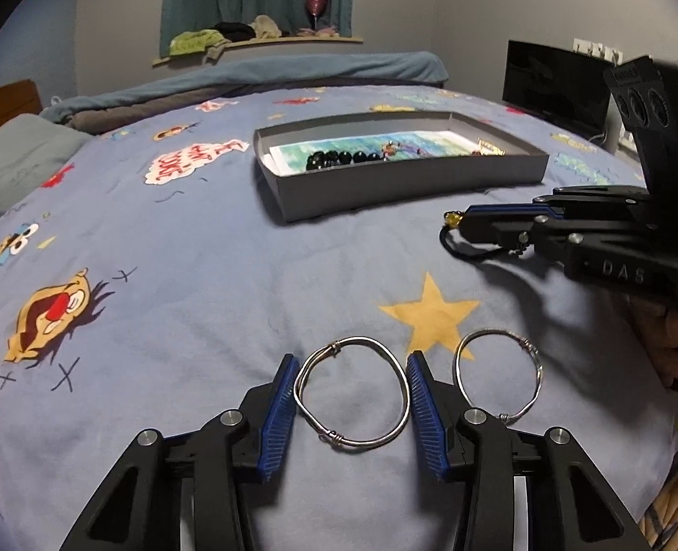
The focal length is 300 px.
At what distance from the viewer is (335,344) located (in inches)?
4.89

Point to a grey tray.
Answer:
(402,189)

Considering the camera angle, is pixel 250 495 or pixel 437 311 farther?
pixel 437 311

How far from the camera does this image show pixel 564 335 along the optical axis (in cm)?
12.5

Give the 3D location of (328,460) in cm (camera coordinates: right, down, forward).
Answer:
(-0.4, 6.5, 9.0)

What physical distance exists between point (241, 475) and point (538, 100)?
1893mm

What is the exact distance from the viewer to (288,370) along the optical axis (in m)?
0.106

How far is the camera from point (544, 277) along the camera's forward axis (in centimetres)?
15.1

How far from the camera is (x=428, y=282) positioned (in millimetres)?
152

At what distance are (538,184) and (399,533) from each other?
0.337 m

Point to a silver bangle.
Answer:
(355, 395)

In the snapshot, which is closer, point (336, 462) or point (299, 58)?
point (336, 462)

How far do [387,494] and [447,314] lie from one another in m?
0.088

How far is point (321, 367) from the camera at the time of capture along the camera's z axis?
0.117 metres

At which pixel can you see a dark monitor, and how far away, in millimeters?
(556, 87), 1005 millimeters

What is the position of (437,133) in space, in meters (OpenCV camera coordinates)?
(0.142, -0.212, 0.384)

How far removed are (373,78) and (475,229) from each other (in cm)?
119.9

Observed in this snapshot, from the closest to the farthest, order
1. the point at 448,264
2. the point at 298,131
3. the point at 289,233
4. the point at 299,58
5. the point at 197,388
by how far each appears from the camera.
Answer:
the point at 197,388, the point at 448,264, the point at 289,233, the point at 298,131, the point at 299,58

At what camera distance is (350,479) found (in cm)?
8.5

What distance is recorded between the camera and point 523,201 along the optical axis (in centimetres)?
22.7
